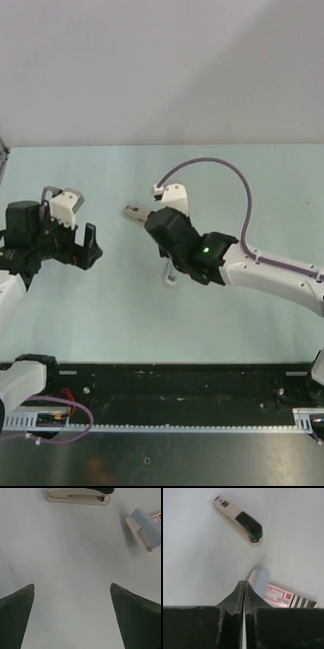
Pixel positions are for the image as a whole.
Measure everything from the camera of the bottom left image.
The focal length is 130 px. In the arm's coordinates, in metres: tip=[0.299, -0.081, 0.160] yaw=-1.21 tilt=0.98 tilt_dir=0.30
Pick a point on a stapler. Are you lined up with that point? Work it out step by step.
Stapler: at (79, 495)
Going straight down, the gripper lands at: (66, 583)
Gap right in the image ≈ 0.029 m
Gap up in the image ≈ 0.206 m
Image right, in the arm's axes = (cos(yaw), sin(yaw)) = (cos(-1.21), sin(-1.21)) = (0.353, -0.936)
Image up, in the arm's axes = (-sin(yaw), cos(yaw)) = (0.936, 0.353)
Move = gap right * image right + gap up * image up = 0.029 * (0.353, -0.936) + 0.206 * (0.936, 0.353) = (0.203, 0.046) m
Goal = tip + move = (0.299, -0.081) + (0.203, 0.046) = (0.502, -0.035) m
Distance to move = sqrt(0.203^2 + 0.046^2) = 0.208 m
Lined up (within 0.02 m)? 0.208 >= 0.02, so no
